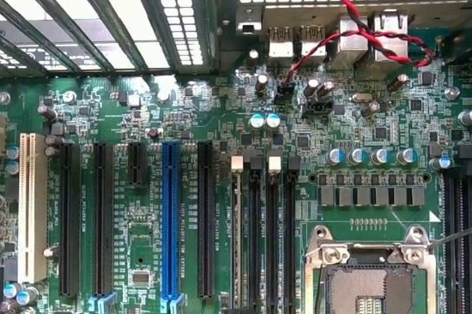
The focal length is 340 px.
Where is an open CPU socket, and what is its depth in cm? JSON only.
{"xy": [367, 310], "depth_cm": 19.6}
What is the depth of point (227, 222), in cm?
20.2
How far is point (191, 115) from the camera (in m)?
0.205
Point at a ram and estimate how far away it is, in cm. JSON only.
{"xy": [239, 242], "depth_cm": 19.6}
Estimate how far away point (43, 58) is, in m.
0.186
